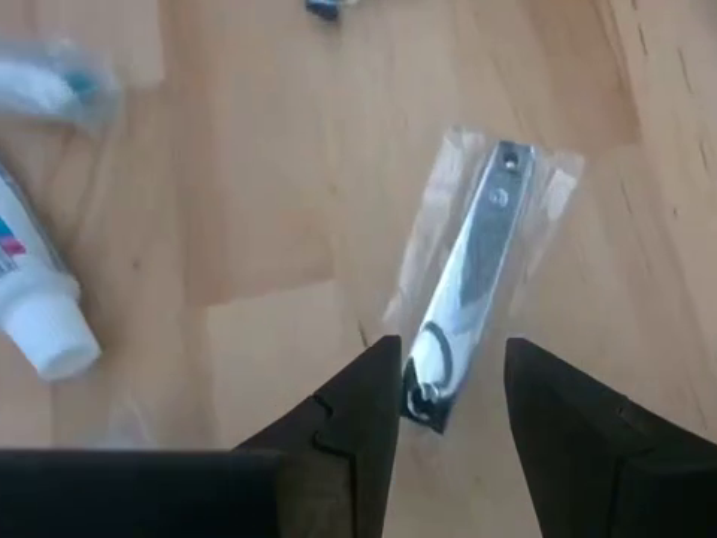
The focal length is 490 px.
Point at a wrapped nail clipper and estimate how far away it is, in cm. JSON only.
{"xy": [468, 265], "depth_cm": 12.3}
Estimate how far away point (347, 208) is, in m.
0.139
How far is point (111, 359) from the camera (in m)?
0.140
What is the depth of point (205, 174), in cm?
14.8
